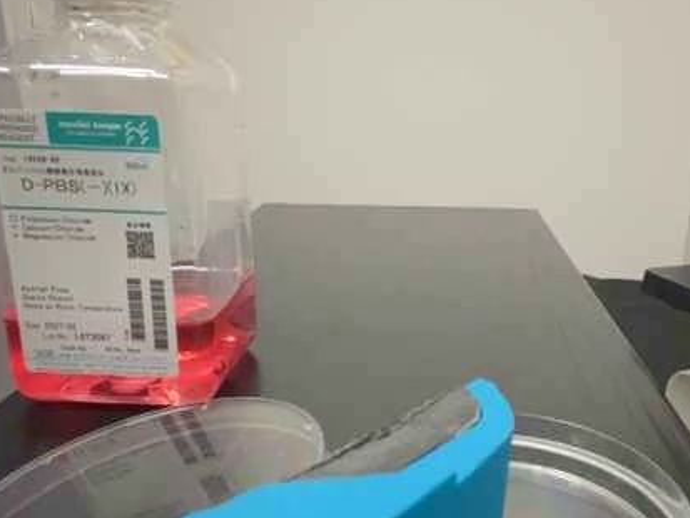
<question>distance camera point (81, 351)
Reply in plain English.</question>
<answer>About 0.269 metres.</answer>
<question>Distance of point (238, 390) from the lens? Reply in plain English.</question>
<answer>Roughly 0.286 metres from the viewpoint.</answer>
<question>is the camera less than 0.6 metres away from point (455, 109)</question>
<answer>no</answer>
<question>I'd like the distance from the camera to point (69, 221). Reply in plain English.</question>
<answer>That's 0.257 metres.</answer>
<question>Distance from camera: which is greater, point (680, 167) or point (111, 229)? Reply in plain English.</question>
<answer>The farther one is point (680, 167).</answer>
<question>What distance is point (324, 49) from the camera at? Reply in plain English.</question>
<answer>About 0.986 metres from the camera.</answer>
